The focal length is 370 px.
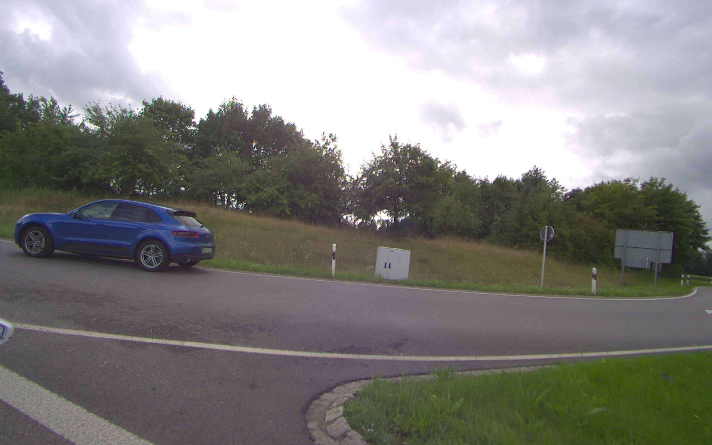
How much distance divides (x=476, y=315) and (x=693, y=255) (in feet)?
199

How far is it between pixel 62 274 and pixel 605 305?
49.0ft

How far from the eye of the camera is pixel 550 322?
26.7 ft

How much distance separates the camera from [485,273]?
1910 cm

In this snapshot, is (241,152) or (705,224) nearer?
(241,152)

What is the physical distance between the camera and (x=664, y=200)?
44.8 meters

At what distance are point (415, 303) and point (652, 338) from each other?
199 inches

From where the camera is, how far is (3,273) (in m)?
6.49

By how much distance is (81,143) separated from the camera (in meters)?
23.3

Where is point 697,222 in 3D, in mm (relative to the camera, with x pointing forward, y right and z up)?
(47059, 43728, 1260)

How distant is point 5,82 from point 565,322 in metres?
48.9

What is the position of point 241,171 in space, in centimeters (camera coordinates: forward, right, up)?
(3194, -1015, 514)

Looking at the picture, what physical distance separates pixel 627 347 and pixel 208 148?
39063mm

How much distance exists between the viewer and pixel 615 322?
9.12m

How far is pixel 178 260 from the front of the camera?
8623mm

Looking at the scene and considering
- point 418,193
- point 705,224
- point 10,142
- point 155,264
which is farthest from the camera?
point 705,224

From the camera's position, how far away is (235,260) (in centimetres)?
1258

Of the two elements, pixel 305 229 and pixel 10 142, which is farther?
pixel 10 142

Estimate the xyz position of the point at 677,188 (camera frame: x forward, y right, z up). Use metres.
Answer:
(48.86, 42.70, 5.58)

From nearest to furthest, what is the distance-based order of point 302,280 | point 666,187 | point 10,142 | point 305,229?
point 302,280 → point 305,229 → point 10,142 → point 666,187

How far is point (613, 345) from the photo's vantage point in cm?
666

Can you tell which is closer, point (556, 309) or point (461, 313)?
point (461, 313)

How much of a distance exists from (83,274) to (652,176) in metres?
57.4
